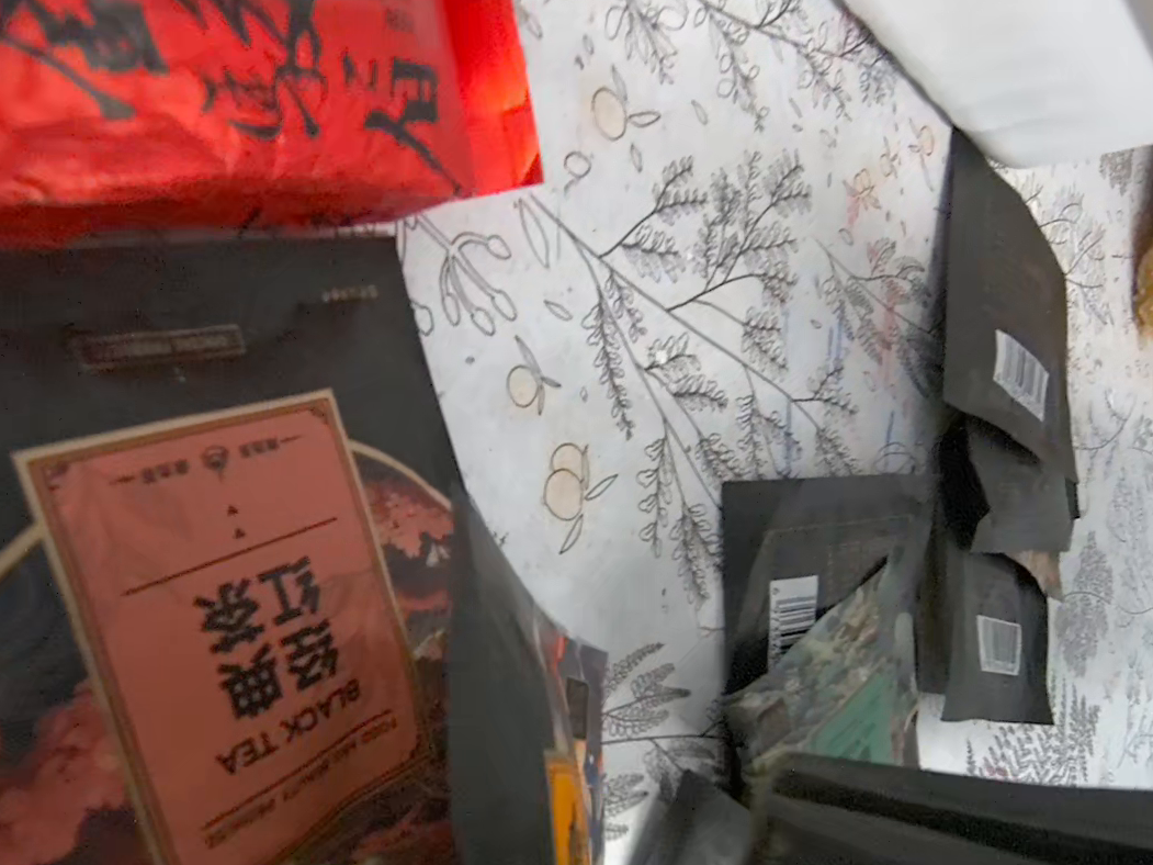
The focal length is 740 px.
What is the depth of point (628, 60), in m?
0.15
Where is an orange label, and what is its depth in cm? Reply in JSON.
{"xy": [217, 552], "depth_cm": 8.6}
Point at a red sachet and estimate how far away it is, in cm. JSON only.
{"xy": [12, 40], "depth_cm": 6.3}
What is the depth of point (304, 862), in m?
0.09
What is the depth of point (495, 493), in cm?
12.8
